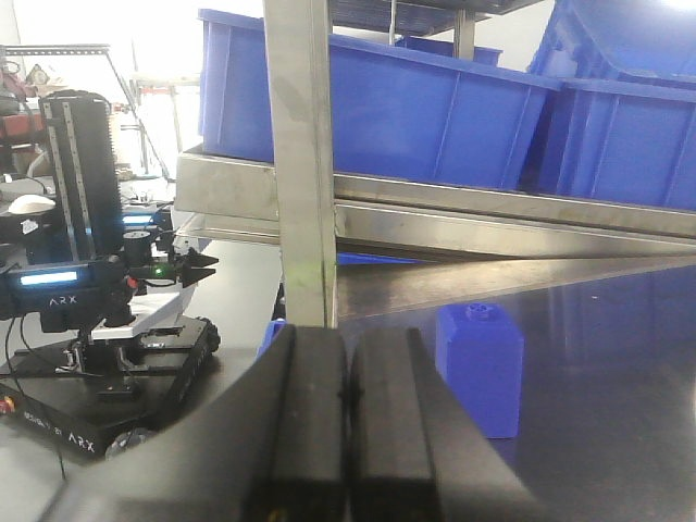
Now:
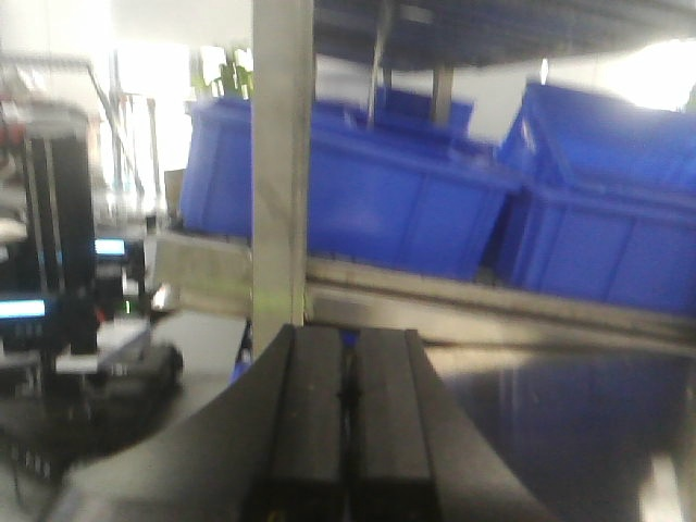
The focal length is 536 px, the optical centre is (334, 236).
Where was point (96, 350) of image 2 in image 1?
[130, 320]
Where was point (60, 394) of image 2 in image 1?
[98, 367]
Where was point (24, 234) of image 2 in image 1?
[51, 203]
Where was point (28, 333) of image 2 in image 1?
[62, 304]
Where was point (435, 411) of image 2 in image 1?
on the gripper
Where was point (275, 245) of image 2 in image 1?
[298, 152]
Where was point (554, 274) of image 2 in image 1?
[604, 177]
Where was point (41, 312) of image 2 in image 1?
[73, 279]
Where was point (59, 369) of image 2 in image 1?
[95, 339]
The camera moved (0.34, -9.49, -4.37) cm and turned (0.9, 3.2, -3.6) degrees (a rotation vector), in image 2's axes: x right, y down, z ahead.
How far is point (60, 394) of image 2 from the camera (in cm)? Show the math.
Match in image 1: (98, 367)
Lens distortion: small
Without the rotation = (98, 367) rotated by (-0.9, -3.2, 3.6) degrees = (52, 363)
Shift in y = 363 - 394 = -31 px
Pixels from centre = 363 - 236 = 127 px
Depth = (focal length * move down - pixels from centre * move ahead) / shift = (536 * (-9.49) - 127 * (-4.37)) / (-31) = (-5086.64 - (-554.99)) / (-31) = -4531.65 / (-31) = 146.2 cm
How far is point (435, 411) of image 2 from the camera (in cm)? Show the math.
Match in image 1: it moves with the camera, so can't triangulate
Depth ≈ 8.6 cm
